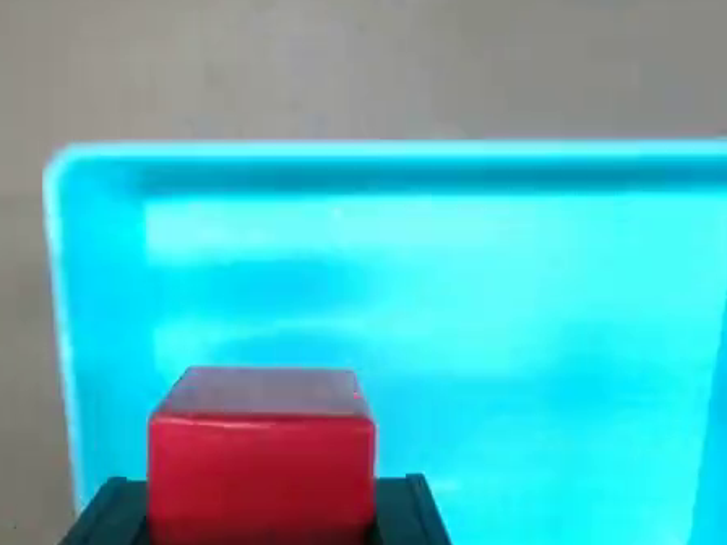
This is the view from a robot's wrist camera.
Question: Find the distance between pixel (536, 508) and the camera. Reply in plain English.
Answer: 35.3 centimeters or so.

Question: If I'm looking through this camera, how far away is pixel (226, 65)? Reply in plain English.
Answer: 29.2 centimeters.

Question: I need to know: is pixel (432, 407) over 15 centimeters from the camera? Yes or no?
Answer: Yes

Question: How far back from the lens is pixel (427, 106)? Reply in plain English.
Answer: Estimated at 30.7 centimeters.

